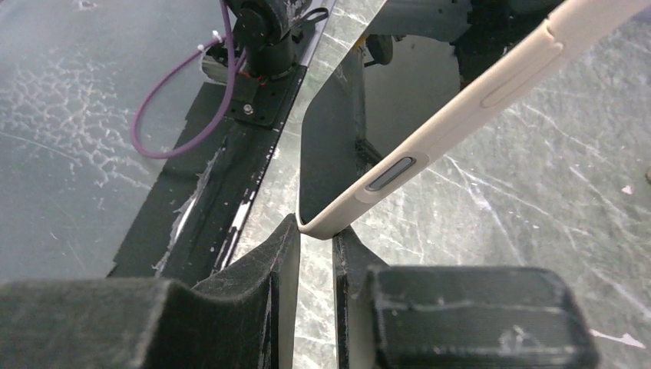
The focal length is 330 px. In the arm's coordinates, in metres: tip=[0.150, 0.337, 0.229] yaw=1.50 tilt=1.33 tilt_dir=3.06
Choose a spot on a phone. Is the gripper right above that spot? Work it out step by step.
Phone: pixel (417, 88)
Where the gripper would land: (318, 224)
Gap right in the image ≈ 0.027 m
Gap up in the image ≈ 0.014 m
Image right, in the arm's axes = (cos(yaw), sin(yaw)) = (cos(1.50), sin(1.50)) = (0.071, 0.997)
Image up, in the arm's axes = (-sin(yaw), cos(yaw)) = (-0.997, 0.071)
Move = gap right · image right + gap up · image up = 0.027 · (0.071, 0.997) + 0.014 · (-0.997, 0.071) = (-0.012, 0.028) m
New position = tip + move = (0.150, 0.337) + (-0.012, 0.028) = (0.138, 0.365) m
Length of the move = √((-0.012)² + 0.028²) = 0.030 m
Lined up (within 0.02 m)? 0.030 ≥ 0.02, so no
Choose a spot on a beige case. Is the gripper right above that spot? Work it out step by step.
Beige case: pixel (584, 19)
Where the gripper would land: (318, 224)
Gap right in the image ≈ 0.048 m
Gap up in the image ≈ 0.003 m
Image right, in the arm's axes = (cos(yaw), sin(yaw)) = (cos(1.50), sin(1.50)) = (0.071, 0.997)
Image up, in the arm's axes = (-sin(yaw), cos(yaw)) = (-0.997, 0.071)
Move = gap right · image right + gap up · image up = 0.048 · (0.071, 0.997) + 0.003 · (-0.997, 0.071) = (0.000, 0.048) m
New position = tip + move = (0.150, 0.337) + (0.000, 0.048) = (0.150, 0.385) m
Length of the move = √(0.000² + 0.048²) = 0.048 m
Lined up (within 0.02 m)? 0.048 ≥ 0.02, so no
